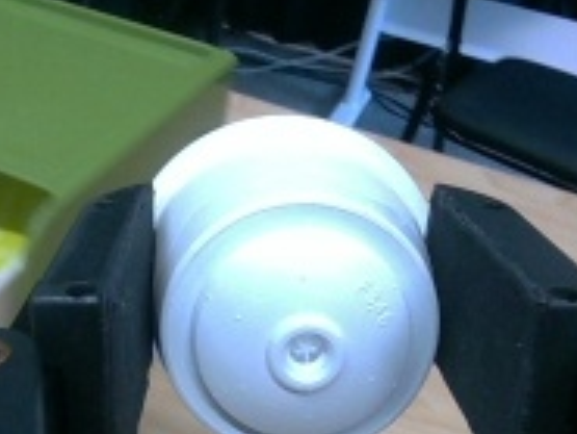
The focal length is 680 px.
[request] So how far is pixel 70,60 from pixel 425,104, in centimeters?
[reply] 98.0 cm.
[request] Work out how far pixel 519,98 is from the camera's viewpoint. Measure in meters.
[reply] 1.106 m.
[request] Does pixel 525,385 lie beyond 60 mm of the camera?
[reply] Yes.
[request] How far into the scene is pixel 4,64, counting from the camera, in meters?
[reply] 0.228 m.
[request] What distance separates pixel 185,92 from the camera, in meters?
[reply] 0.230 m.
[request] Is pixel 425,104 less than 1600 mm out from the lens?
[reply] Yes.
